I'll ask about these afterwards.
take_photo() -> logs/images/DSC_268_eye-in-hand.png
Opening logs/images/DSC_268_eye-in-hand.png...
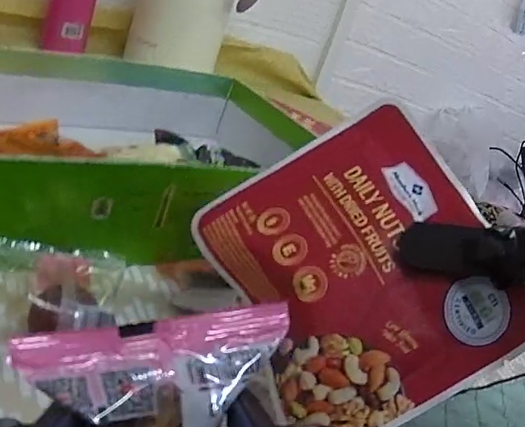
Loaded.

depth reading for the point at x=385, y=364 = 20.4 centimeters
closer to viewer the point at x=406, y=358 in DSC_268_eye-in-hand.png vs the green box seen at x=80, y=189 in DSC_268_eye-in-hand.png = the point at x=406, y=358 in DSC_268_eye-in-hand.png
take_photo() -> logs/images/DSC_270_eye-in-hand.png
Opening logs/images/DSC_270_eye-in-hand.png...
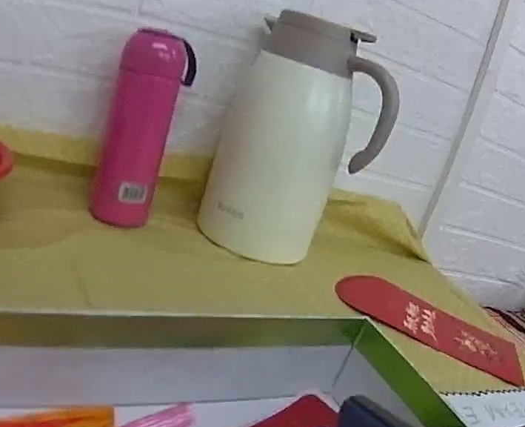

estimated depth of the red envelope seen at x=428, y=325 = 56.2 centimeters
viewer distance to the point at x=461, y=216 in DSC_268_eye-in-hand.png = 21.2 centimeters
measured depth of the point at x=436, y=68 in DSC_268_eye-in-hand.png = 113.1 centimeters
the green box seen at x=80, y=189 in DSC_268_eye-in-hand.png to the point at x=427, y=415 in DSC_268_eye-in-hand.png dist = 23.5 centimeters
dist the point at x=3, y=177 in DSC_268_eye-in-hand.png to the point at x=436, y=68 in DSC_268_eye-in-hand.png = 106.3 centimeters
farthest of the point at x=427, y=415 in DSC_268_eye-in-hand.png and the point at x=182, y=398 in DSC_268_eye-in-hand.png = the point at x=427, y=415 in DSC_268_eye-in-hand.png
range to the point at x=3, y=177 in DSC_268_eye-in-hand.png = 24.4 centimeters
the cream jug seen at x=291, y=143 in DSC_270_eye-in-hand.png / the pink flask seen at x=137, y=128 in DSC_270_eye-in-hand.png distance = 15.2 centimeters
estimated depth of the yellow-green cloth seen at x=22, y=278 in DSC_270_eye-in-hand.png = 40.3 centimeters
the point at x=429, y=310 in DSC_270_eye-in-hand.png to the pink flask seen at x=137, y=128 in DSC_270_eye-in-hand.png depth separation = 8.1 centimeters
